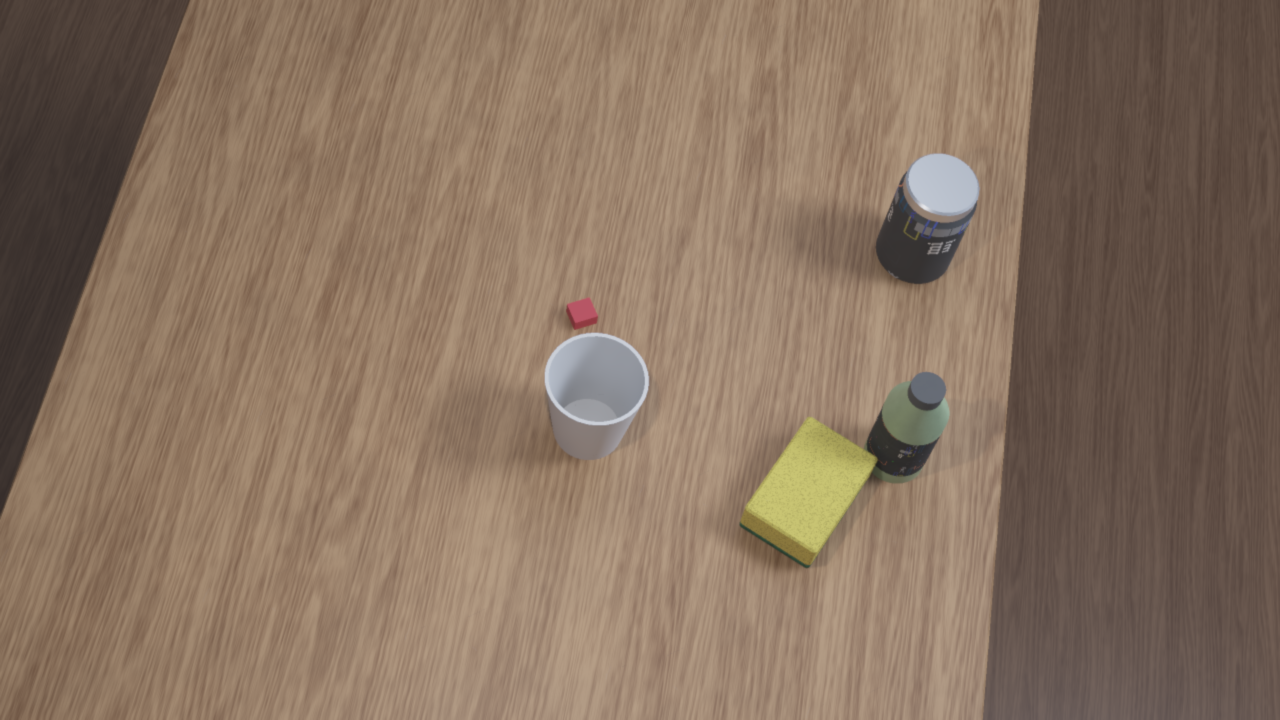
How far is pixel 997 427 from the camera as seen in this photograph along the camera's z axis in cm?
171.0

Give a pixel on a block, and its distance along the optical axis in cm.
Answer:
(582, 313), 170.6 cm

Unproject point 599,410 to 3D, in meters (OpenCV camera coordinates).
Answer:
(-0.036, 0.045, 1.672)

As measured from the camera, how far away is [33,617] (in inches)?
60.33

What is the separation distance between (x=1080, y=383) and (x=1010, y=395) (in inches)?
4.44

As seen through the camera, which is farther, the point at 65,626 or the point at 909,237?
the point at 909,237

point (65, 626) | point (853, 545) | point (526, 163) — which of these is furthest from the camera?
point (526, 163)

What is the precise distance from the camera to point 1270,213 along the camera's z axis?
3013 mm

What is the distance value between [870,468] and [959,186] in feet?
0.877

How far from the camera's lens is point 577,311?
5.599 feet

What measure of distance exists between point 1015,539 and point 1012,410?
208 millimetres

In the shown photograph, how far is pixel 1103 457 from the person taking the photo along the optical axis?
276.9 cm

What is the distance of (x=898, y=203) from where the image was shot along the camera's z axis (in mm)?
1700

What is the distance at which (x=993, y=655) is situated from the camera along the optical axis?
2.602 metres

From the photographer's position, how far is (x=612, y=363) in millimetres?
1628

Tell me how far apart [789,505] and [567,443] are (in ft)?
0.648

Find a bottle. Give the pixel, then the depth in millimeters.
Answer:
[908,428], 1590 millimeters

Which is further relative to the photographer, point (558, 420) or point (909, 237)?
point (909, 237)

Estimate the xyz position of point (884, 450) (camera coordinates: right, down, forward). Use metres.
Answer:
(0.211, 0.078, 1.633)
